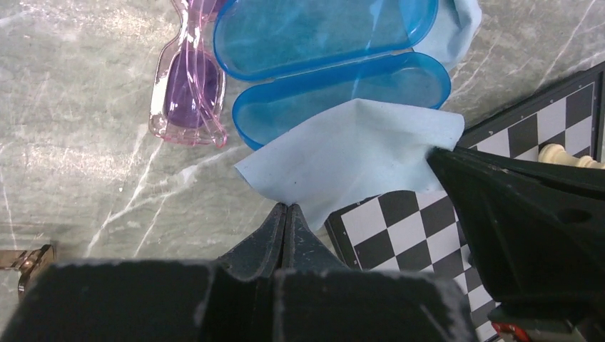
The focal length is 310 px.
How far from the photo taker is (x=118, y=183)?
21.7 centimetres

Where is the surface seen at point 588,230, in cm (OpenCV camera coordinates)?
(9.1, 1.8, 9.7)

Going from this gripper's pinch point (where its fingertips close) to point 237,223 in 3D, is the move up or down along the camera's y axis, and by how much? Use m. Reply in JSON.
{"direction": "down", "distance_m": 0.025}

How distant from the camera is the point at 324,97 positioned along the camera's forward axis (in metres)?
0.239

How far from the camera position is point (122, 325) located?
0.098 feet

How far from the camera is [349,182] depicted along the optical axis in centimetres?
17.1

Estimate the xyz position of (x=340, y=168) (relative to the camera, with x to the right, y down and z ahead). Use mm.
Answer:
(21, -2, 166)

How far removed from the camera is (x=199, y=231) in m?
0.249

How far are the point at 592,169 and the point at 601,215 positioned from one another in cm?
3.0

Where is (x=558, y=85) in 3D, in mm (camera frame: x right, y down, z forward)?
(242, -82, 287)

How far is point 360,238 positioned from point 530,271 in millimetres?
153

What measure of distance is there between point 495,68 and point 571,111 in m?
0.098

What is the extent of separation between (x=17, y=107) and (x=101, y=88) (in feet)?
0.157

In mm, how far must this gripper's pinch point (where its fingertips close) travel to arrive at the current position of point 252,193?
107

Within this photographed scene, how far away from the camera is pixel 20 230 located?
208mm

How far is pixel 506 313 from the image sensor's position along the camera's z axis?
13.5 centimetres

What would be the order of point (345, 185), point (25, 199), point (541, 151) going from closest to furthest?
1. point (345, 185)
2. point (25, 199)
3. point (541, 151)

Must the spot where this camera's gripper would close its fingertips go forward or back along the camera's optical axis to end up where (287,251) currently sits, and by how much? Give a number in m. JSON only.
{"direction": "back", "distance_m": 0.062}

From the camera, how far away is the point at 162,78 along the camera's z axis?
0.203 meters

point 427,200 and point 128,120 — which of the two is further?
point 427,200

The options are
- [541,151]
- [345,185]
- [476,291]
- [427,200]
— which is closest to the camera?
[345,185]

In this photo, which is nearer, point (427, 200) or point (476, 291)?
point (427, 200)

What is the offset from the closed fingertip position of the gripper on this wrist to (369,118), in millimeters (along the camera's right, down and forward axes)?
(43, -47, 18)

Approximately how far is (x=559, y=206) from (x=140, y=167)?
23.5cm

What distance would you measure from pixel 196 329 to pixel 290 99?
212mm

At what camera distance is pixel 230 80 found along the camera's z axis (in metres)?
0.217
